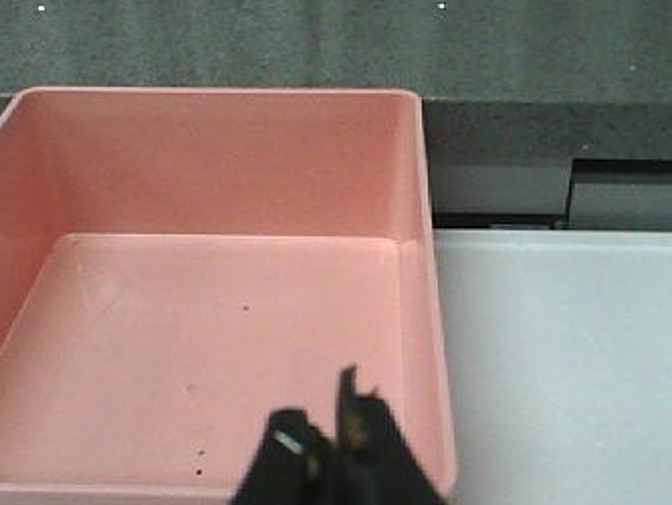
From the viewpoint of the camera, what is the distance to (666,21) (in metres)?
0.704

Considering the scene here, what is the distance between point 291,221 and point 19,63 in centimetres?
20.7

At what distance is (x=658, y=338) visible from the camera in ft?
1.820

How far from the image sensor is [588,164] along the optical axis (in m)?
0.632

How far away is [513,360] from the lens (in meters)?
0.538

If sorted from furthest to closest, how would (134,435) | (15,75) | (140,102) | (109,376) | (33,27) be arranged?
(33,27) → (15,75) → (140,102) → (109,376) → (134,435)

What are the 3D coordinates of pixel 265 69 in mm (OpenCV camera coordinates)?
(-46, -118, 638)

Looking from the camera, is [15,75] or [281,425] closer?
[281,425]

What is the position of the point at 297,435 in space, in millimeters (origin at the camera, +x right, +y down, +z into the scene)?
(-4, 19, 105)

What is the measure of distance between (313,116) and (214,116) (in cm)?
5.9

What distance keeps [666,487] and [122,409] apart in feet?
0.862

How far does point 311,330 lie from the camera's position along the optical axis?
1.827ft

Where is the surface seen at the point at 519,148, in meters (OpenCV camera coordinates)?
(0.114, -0.065, 0.616)

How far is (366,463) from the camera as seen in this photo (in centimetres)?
9.8

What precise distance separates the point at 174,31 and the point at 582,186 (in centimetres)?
29.8

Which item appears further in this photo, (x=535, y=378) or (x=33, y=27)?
(x=33, y=27)

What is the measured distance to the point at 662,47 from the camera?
0.666m

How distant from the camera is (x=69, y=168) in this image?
24.01 inches

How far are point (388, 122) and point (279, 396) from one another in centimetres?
18.0

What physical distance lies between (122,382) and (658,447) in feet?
0.882

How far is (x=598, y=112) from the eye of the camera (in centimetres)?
60.0

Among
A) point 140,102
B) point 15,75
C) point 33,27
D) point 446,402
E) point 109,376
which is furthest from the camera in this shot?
point 33,27

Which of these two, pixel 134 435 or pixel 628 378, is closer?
pixel 134 435
